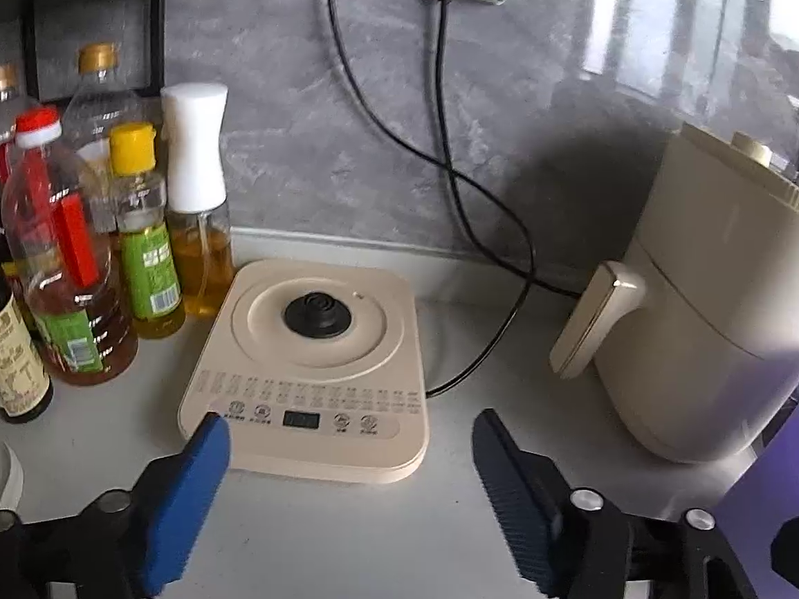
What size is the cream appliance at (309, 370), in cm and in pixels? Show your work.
Real size ≈ 16.9 cm
Opposite edges: (199, 359), (423, 382)
Size in pixels = √((423 - 199)² + (382 - 359)²) = 225 px
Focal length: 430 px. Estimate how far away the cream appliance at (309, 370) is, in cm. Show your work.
Distance = focal length × real size / size in pixels = 430 × 16.9 / 225 = 32.3 cm
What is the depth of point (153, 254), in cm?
31.4
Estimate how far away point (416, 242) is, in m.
0.423
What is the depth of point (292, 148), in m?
0.369
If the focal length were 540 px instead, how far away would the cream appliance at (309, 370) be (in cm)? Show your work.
Distance = focal length × real size / size in pixels = 540 × 16.9 / 225 = 40.6 cm
